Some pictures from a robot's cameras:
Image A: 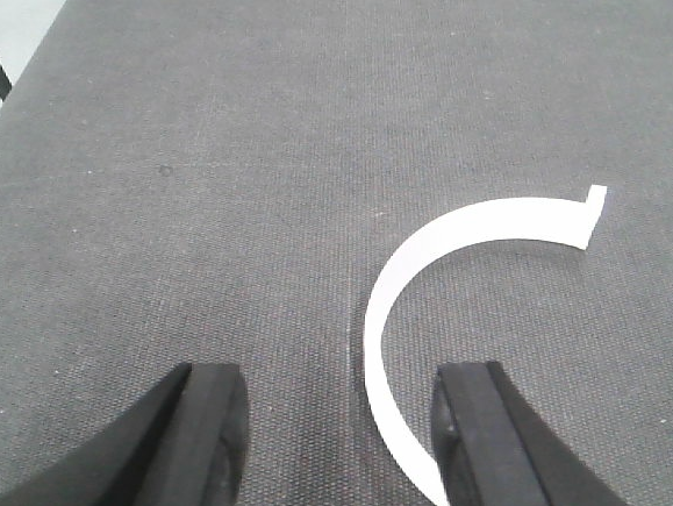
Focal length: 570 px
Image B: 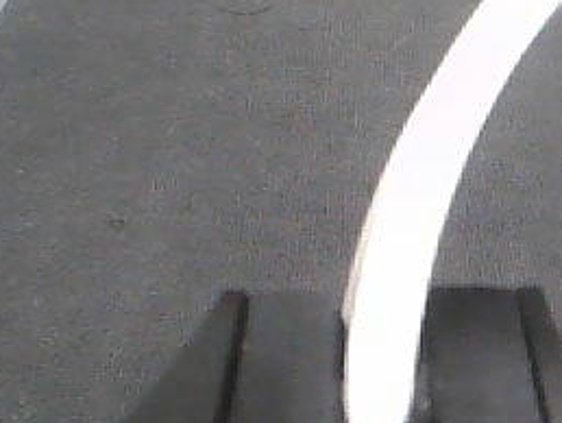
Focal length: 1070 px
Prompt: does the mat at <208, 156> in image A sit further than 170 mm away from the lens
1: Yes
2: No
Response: 1: Yes

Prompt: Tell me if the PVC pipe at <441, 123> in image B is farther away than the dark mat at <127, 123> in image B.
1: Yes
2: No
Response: 2: No

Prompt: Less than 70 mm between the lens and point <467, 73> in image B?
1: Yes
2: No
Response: 2: No

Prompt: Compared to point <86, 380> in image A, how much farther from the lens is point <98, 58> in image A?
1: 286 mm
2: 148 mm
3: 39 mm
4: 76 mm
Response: 2: 148 mm

